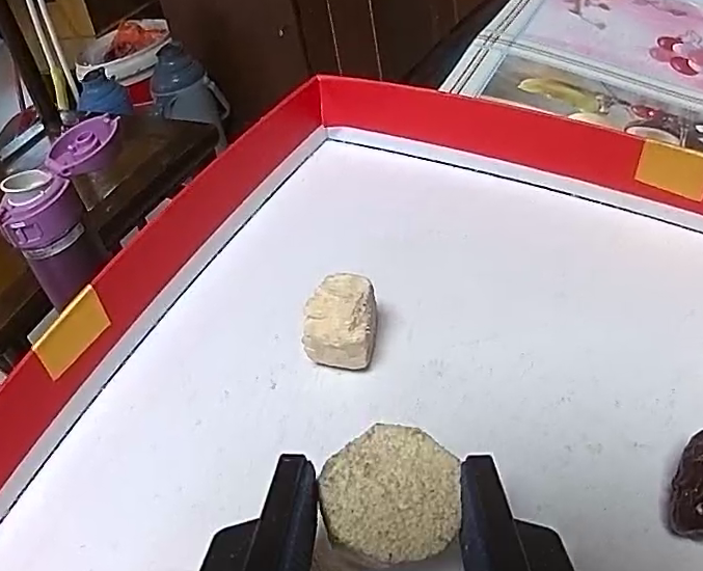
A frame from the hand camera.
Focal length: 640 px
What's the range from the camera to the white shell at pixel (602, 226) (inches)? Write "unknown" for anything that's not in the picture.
unknown
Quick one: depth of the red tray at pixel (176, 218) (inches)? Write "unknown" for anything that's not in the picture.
roughly 7.5 inches
